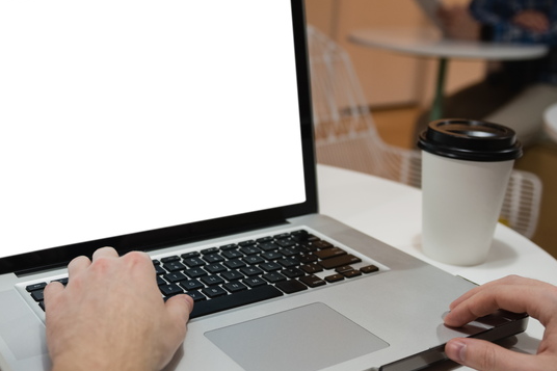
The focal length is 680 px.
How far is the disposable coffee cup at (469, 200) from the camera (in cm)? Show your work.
Edge pixels: (468, 119), (468, 265)
Actual size ≈ 16.4 cm
Size in the image = 265 − 119 = 146 px
Depth = focal length × actual size ÷ size in the image = 680 × 16.4 ÷ 146 = 76.4 cm
